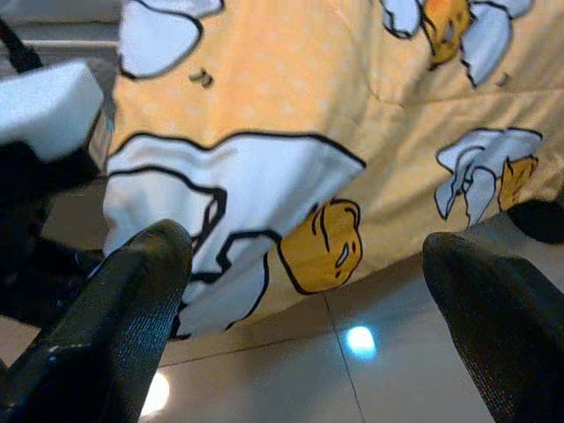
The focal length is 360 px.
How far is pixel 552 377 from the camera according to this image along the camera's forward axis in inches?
2.38

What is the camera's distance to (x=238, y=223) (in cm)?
23.8

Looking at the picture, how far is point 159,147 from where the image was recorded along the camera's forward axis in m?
0.248

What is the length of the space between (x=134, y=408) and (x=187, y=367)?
69.1cm

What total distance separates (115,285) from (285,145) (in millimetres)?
203

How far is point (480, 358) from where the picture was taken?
0.079 metres

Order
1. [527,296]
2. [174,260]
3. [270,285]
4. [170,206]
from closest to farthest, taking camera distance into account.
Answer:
[527,296] → [174,260] → [170,206] → [270,285]

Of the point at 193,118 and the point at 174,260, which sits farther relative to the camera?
the point at 193,118

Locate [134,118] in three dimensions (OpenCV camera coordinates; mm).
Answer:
(-107, -67, 259)

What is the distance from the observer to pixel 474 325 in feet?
0.264

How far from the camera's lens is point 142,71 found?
28.3 cm

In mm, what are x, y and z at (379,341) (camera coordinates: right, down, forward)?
(216, 286, 776)

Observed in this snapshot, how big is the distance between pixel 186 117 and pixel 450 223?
43.1 cm

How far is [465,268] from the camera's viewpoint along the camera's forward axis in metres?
0.081

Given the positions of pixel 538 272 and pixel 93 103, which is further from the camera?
pixel 93 103

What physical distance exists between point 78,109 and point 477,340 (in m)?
0.119

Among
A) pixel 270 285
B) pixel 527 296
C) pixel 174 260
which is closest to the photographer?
pixel 527 296

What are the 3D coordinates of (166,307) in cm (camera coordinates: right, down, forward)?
(-2.8, 2.4, 8.7)

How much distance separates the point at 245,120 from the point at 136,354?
216 millimetres

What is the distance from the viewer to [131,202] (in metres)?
0.231

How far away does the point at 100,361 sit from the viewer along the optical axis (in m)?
0.059

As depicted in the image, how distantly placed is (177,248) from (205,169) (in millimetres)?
159

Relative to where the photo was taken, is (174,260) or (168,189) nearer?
(174,260)
